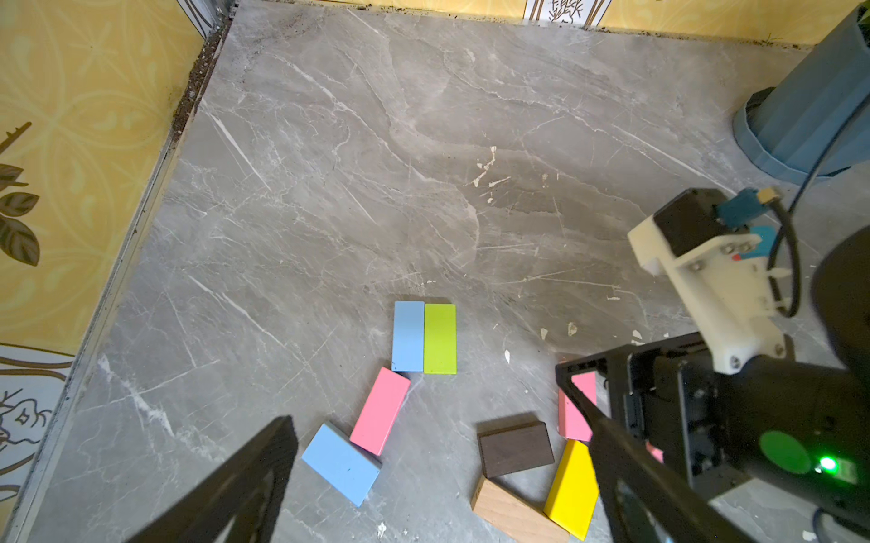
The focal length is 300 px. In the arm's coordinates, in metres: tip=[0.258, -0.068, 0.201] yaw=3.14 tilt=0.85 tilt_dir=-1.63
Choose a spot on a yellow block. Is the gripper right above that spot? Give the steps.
Yellow block: at (572, 500)
Spot straight below the gripper: (425, 406)
Gap right in the picture ≈ 0.118 m
Gap up in the picture ≈ -0.066 m
Picture right, in the arm's axes = (cos(yaw), sin(yaw)) = (cos(3.14), sin(3.14)) = (-1.000, 0.002)
Picture up, in the arm's axes = (-sin(yaw), cos(yaw)) = (-0.002, -1.000)
Move = gap right * picture right + gap up * picture up = 0.118 * (-1.000, 0.002) + (-0.066) * (-0.002, -1.000) = (-0.118, 0.066) m
Goal = tip + move = (0.258, -0.068) + (-0.118, 0.066) = (0.140, -0.002) m
Length of the move = sqrt((-0.118)^2 + 0.066^2) = 0.135 m
Lined up (within 0.02 m)? 0.135 >= 0.02, so no
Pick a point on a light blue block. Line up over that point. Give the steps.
Light blue block: at (342, 464)
Spot straight below the gripper: (425, 406)
Gap right in the picture ≈ -0.068 m
Gap up in the picture ≈ -0.040 m
Picture right, in the arm's axes = (cos(yaw), sin(yaw)) = (cos(3.14), sin(3.14)) = (-1.000, 0.002)
Picture up, in the arm's axes = (-sin(yaw), cos(yaw)) = (-0.002, -1.000)
Move = gap right * picture right + gap up * picture up = -0.068 * (-1.000, 0.002) + (-0.040) * (-0.002, -1.000) = (0.068, 0.040) m
Goal = tip + move = (0.258, -0.068) + (0.068, 0.040) = (0.326, -0.028) m
Length of the move = sqrt(0.068^2 + 0.040^2) = 0.079 m
Lined up before moving (within 0.02 m)? 0.079 >= 0.02, so no
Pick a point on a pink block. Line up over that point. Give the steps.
Pink block: at (388, 392)
Spot straight below the gripper: (425, 406)
Gap right in the picture ≈ -0.034 m
Gap up in the picture ≈ 0.011 m
Picture right, in the arm's axes = (cos(yaw), sin(yaw)) = (cos(3.14), sin(3.14)) = (-1.000, 0.002)
Picture up, in the arm's axes = (-sin(yaw), cos(yaw)) = (-0.002, -1.000)
Move = gap right * picture right + gap up * picture up = -0.034 * (-1.000, 0.002) + 0.011 * (-0.002, -1.000) = (0.034, -0.011) m
Goal = tip + move = (0.258, -0.068) + (0.034, -0.011) = (0.292, -0.079) m
Length of the move = sqrt(0.034^2 + (-0.011)^2) = 0.036 m
Lined up before moving (within 0.02 m)? 0.036 >= 0.02, so no
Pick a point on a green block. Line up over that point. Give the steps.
Green block: at (439, 344)
Spot straight below the gripper: (425, 406)
Gap right in the picture ≈ 0.012 m
Gap up in the picture ≈ 0.050 m
Picture right, in the arm's axes = (cos(yaw), sin(yaw)) = (cos(3.14), sin(3.14)) = (-1.000, 0.002)
Picture up, in the arm's axes = (-sin(yaw), cos(yaw)) = (-0.002, -1.000)
Move = gap right * picture right + gap up * picture up = 0.012 * (-1.000, 0.002) + 0.050 * (-0.002, -1.000) = (-0.012, -0.050) m
Goal = tip + move = (0.258, -0.068) + (-0.012, -0.050) = (0.246, -0.118) m
Length of the move = sqrt((-0.012)^2 + (-0.050)^2) = 0.051 m
Lined up before moving (within 0.02 m)? 0.051 >= 0.02, so no
